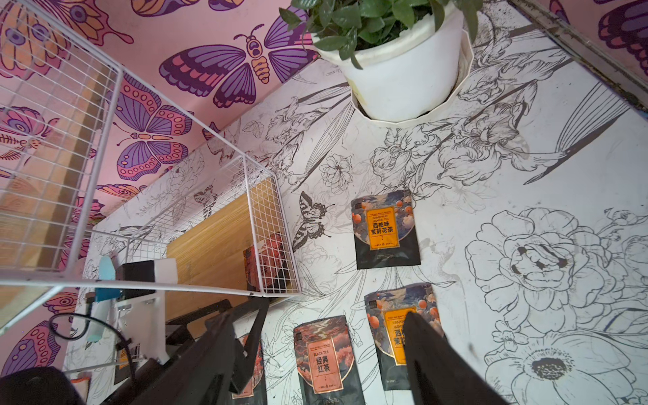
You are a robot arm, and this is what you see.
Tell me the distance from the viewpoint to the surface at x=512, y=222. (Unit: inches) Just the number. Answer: 9.2
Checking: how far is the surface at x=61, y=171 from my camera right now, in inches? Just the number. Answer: 5.6
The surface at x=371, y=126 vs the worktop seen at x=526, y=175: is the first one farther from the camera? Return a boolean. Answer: True
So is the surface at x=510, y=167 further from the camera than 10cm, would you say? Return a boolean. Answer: True
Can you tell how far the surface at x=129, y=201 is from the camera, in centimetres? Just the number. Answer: 65.7
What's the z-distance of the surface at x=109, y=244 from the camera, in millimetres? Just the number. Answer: 643
